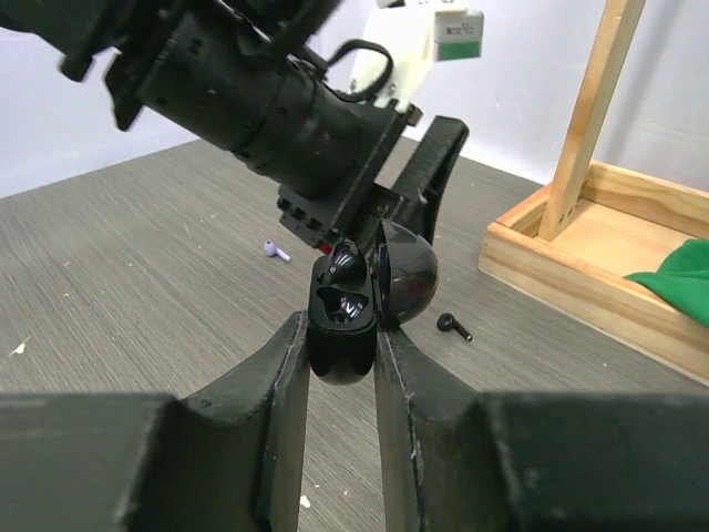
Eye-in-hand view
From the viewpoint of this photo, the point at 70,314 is 39.7 centimetres away.
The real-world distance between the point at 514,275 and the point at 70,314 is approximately 41.8 centimetres.
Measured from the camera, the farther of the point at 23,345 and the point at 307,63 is the point at 23,345.
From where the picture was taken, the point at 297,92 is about 20.3 centimetres away.
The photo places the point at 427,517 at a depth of 6.5 centimetres.
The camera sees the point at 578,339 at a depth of 37.0 centimetres.
